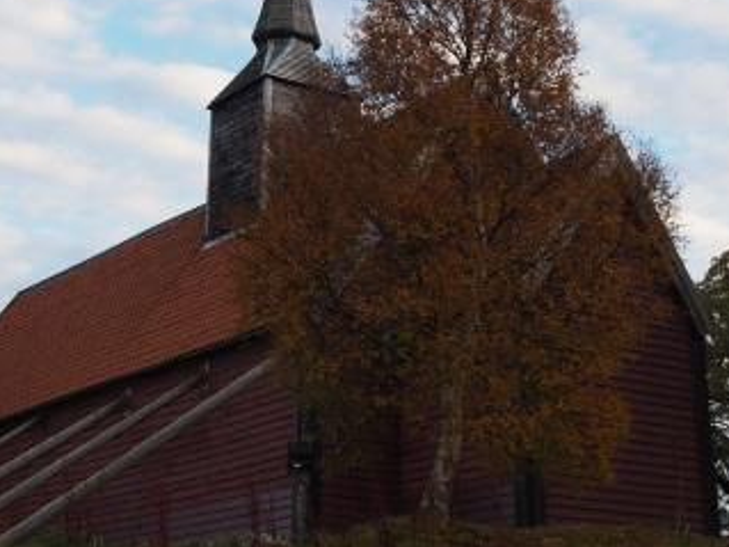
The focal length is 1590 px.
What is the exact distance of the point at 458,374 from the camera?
2023 cm

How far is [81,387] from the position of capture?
3176 cm

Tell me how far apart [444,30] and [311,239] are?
3.65 m

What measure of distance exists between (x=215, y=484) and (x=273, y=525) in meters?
1.99

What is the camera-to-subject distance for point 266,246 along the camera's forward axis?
69.9ft

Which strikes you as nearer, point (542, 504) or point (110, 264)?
point (542, 504)

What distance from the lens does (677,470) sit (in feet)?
84.9

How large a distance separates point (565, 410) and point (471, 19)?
18.7 feet

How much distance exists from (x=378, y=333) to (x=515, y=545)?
3.77 m

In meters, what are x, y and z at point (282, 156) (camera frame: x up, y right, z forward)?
(1.61, -1.13, 21.90)

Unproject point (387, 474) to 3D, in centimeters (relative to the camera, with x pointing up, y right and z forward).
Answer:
(-330, 37, 2629)

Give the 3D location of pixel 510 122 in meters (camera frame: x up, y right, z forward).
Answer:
(2.04, 1.98, 21.60)

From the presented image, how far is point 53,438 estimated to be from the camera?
29.6m

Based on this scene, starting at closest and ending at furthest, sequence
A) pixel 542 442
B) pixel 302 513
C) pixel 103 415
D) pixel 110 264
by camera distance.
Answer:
pixel 542 442, pixel 302 513, pixel 103 415, pixel 110 264

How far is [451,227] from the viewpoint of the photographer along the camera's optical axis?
68.6ft

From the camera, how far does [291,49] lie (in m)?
33.2

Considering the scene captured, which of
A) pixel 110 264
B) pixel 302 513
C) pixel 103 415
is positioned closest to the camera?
pixel 302 513

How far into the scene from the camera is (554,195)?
21.1 m

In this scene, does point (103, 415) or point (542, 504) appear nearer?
point (542, 504)

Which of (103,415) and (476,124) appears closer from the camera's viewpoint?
(476,124)

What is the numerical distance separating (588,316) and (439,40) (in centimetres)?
444

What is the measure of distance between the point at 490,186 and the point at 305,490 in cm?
655

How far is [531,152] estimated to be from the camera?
848 inches
